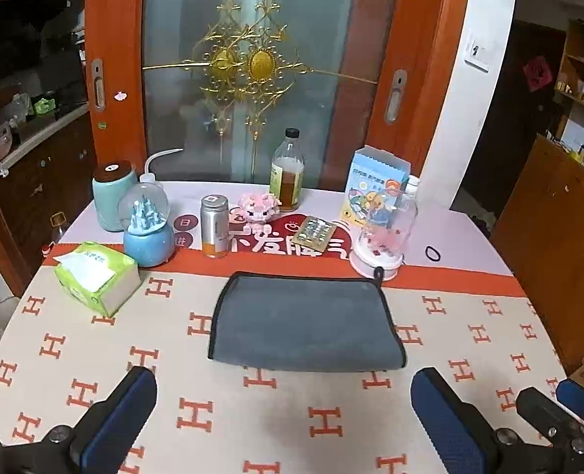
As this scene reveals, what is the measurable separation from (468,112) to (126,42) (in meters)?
0.926

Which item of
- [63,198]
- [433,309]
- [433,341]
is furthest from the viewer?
[63,198]

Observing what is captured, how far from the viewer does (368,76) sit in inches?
27.96

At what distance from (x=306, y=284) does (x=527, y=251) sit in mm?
2077

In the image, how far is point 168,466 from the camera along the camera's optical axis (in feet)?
0.871

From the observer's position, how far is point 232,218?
2.259 feet

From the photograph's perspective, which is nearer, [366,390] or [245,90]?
[366,390]

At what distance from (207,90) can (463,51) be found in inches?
26.93

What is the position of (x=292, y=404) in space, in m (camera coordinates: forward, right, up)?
(0.363, 0.003, -0.222)

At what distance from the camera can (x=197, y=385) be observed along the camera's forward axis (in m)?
0.364

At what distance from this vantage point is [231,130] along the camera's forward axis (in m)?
0.796

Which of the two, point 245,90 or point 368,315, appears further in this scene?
point 245,90

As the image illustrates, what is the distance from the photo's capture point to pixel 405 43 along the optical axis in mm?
628

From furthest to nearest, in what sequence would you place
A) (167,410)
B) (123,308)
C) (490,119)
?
1. (490,119)
2. (123,308)
3. (167,410)

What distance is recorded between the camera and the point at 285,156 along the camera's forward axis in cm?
66.4

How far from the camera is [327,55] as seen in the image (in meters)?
0.682

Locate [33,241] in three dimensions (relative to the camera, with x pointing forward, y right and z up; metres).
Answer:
(1.151, -1.316, 0.041)

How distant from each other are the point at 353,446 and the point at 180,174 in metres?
0.819

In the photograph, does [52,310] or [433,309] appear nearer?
[52,310]

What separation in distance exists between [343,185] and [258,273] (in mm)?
507

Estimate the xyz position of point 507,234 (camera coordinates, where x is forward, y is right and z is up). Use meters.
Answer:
(1.968, 1.689, 0.087)

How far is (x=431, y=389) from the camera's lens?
0.089m

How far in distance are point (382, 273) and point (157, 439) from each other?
1.546 ft
